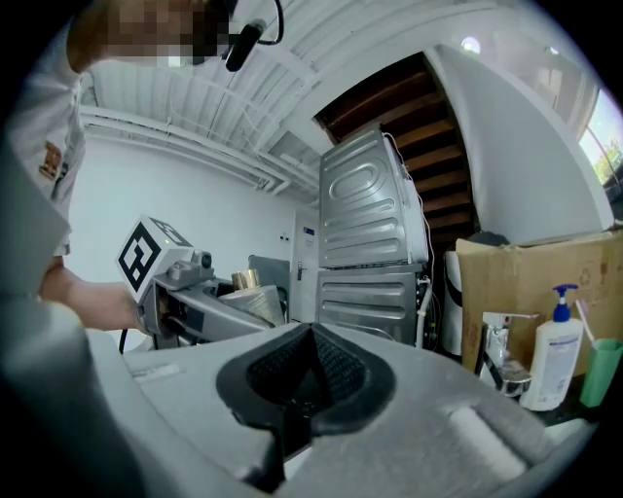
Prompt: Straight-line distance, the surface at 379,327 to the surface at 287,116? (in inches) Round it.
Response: 77

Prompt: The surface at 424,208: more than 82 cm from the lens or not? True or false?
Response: true

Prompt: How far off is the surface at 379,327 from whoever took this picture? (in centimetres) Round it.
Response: 54

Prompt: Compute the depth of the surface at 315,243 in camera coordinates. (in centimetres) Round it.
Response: 317

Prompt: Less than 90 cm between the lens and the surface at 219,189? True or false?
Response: false

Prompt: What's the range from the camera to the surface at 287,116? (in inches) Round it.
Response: 49

